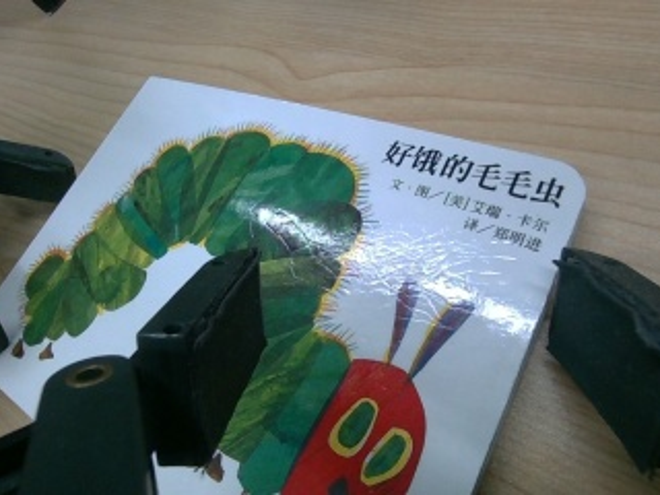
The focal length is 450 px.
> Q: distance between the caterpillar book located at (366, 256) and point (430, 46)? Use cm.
9.0
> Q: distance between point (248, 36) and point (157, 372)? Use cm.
18.4
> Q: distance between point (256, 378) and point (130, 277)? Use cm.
6.7
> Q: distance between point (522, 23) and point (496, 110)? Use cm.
3.7
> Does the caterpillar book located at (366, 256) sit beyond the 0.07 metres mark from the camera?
Yes
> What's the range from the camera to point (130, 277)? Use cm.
15.1
